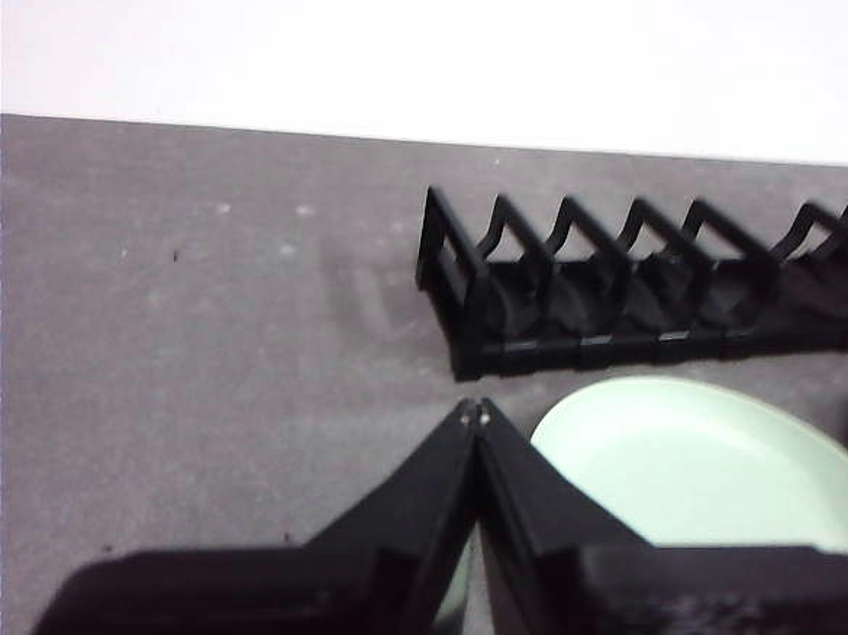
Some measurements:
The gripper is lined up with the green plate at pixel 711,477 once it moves 13.0 cm right and 15.4 cm down.
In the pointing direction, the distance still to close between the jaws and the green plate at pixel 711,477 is 19.0 cm.
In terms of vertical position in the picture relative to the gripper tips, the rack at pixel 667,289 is further up.
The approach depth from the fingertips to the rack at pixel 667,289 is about 34.8 cm.
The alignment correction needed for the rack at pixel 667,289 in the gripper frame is 14.5 cm right and 10.2 cm down.
